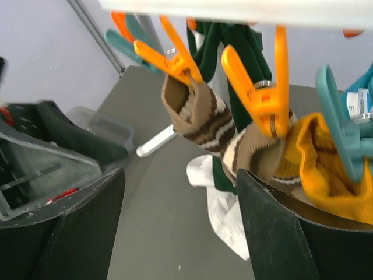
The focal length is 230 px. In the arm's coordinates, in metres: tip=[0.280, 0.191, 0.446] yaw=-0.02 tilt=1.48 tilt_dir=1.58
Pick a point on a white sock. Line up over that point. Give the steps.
White sock: at (224, 204)
Going straight down, the gripper lands at: (237, 259)
Error right in the picture ≈ -0.014 m
Error up in the picture ≈ 0.117 m
Picture right, in the arm's axes = (cos(yaw), sin(yaw)) = (cos(-0.02), sin(-0.02)) = (1.000, -0.020)
Picture up, in the arm's axes = (-sin(yaw), cos(yaw)) = (0.020, 1.000)
Move = error right × picture right + error up × picture up = -0.014 × (1.000, -0.020) + 0.117 × (0.020, 1.000) = (-0.012, 0.117) m
New position = tip + move = (0.280, 0.191) + (-0.012, 0.117) = (0.268, 0.308) m
Distance to move = √((-0.012)² + 0.117²) = 0.118 m
Lined up already (within 0.02 m)? 0.118 ≥ 0.02, so no
